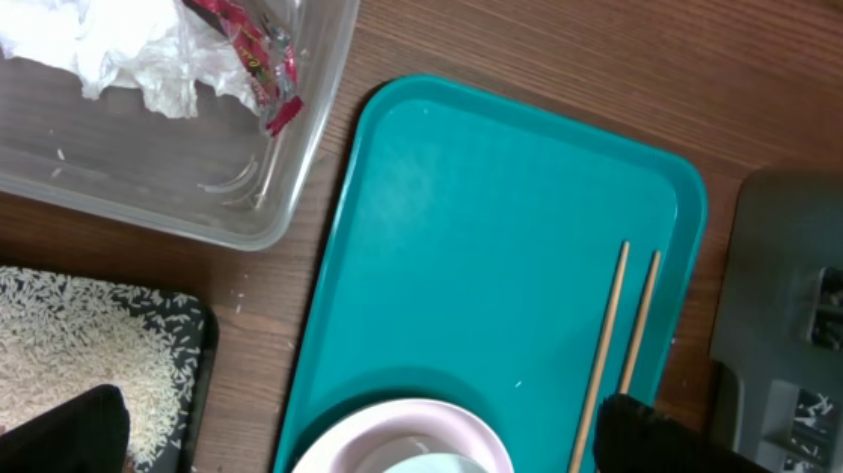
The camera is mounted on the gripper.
* **the teal plastic tray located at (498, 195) left-right relation to gripper:** Right
* **forward reach from the jaw tips to the teal plastic tray:** 281mm
